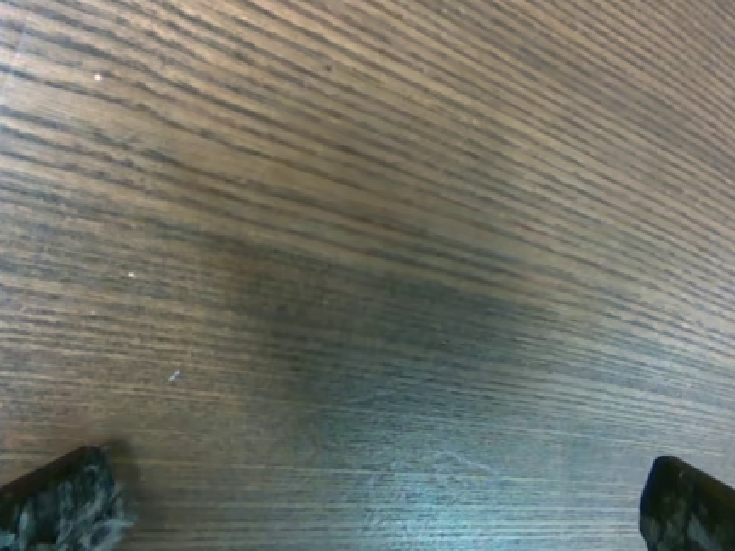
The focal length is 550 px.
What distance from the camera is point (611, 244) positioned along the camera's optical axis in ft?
0.47

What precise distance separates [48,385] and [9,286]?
0.02 m

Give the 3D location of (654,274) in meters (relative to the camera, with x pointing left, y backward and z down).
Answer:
(-0.082, -0.154, 0.000)

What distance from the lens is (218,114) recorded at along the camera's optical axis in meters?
0.10

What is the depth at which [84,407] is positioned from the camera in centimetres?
9.8

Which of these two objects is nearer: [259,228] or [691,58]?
[259,228]

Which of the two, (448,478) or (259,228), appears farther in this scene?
(448,478)

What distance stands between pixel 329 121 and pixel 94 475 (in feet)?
0.24

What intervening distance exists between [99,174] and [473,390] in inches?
3.70

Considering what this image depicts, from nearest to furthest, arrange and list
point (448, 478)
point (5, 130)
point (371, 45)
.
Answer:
point (5, 130) → point (371, 45) → point (448, 478)

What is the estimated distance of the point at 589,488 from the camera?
0.16 meters

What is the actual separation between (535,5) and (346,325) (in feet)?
0.26

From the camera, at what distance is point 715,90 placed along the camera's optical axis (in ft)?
0.49

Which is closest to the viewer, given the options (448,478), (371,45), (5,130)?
(5,130)

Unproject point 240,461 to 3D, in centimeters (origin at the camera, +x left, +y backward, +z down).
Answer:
(2.6, -11.3, 3.8)

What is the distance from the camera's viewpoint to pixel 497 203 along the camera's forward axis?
0.13 metres

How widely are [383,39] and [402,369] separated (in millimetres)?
69

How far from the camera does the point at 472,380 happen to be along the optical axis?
0.440 ft

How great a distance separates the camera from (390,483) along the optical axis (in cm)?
13.1

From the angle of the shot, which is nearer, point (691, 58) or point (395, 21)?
point (395, 21)

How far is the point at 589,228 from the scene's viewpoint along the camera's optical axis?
0.14 metres

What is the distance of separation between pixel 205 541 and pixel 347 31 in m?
0.10

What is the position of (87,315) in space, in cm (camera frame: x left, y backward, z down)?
(4.8, -9.5, 0.7)
